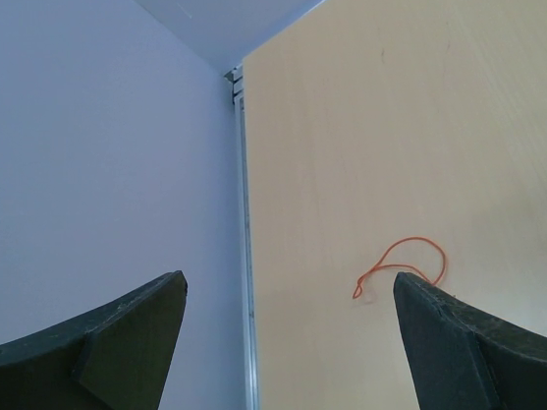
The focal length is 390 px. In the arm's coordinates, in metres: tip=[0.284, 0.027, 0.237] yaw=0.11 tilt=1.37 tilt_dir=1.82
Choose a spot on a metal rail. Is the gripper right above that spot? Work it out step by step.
Metal rail: at (246, 289)
Spot straight below the gripper: (449, 350)
Gap right in the picture ≈ -0.241 m
Gap up in the picture ≈ 0.099 m
Picture right, in the arm's axes = (cos(yaw), sin(yaw)) = (cos(0.11), sin(0.11)) = (0.994, 0.110)
Picture up, in the arm's axes = (-sin(yaw), cos(yaw)) = (-0.110, 0.994)
Move = gap right · picture right + gap up · picture up = -0.241 · (0.994, 0.110) + 0.099 · (-0.110, 0.994) = (-0.250, 0.072) m
Target = tip + move = (0.284, 0.027) + (-0.250, 0.072) = (0.034, 0.099) m
Distance to move = √((-0.250)² + 0.072²) = 0.260 m
Lined up (within 0.02 m)? 0.260 ≥ 0.02, so no
